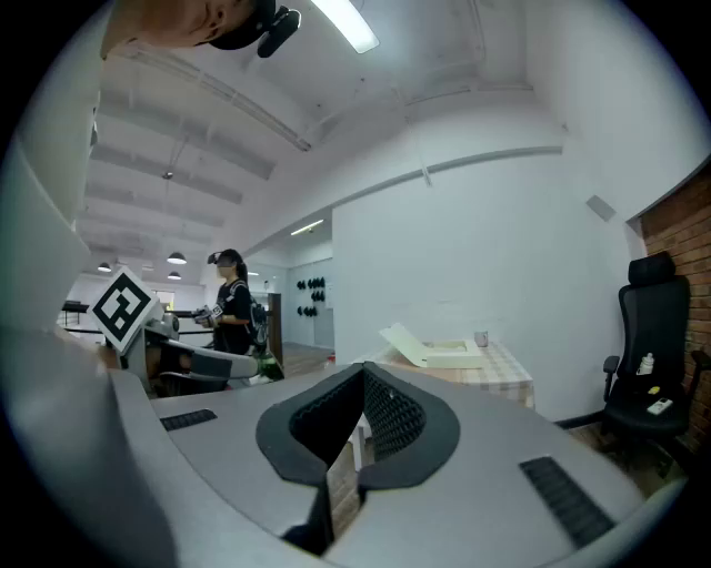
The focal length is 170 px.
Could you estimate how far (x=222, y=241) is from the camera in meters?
4.022

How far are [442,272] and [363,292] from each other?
65.5 centimetres

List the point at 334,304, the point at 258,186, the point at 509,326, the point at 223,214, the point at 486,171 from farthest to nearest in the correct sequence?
the point at 223,214 > the point at 258,186 > the point at 334,304 > the point at 486,171 > the point at 509,326

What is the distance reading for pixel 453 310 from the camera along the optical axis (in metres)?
1.036

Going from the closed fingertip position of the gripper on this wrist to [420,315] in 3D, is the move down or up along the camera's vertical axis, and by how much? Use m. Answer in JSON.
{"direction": "down", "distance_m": 0.199}

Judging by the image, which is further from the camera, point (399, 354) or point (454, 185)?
point (454, 185)

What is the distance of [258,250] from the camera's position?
9.503 feet

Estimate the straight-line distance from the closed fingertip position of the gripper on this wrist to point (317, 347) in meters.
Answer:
4.686

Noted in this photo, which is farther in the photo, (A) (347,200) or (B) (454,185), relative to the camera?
(A) (347,200)

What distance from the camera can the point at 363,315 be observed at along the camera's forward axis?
4.603 ft

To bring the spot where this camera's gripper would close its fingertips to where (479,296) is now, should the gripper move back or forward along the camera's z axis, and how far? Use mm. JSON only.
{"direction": "forward", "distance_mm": 851}

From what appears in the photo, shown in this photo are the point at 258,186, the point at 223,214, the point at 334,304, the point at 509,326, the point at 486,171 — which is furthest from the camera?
the point at 223,214

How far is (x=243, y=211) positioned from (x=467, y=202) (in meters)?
4.283

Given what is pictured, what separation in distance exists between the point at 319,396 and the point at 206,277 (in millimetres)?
6772

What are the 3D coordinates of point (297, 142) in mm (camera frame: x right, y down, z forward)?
(-946, -2065, 1997)

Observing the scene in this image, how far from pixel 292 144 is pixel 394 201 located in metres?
2.040

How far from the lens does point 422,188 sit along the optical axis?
1241 mm

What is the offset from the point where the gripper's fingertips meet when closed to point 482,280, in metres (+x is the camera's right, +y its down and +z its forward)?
(0.805, -0.057, 0.851)

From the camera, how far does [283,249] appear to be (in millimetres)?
4917

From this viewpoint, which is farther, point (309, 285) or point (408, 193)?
point (309, 285)

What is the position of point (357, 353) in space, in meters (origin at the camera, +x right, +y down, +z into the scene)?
(-0.030, 0.633, 1.389)

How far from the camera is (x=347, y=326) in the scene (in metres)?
1.480

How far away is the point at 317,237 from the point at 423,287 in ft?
11.881

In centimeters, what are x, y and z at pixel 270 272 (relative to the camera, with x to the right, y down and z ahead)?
(-278.7, -25.8, 482.6)

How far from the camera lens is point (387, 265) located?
1342 mm

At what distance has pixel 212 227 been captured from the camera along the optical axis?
4.290 meters

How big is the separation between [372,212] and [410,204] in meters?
0.355
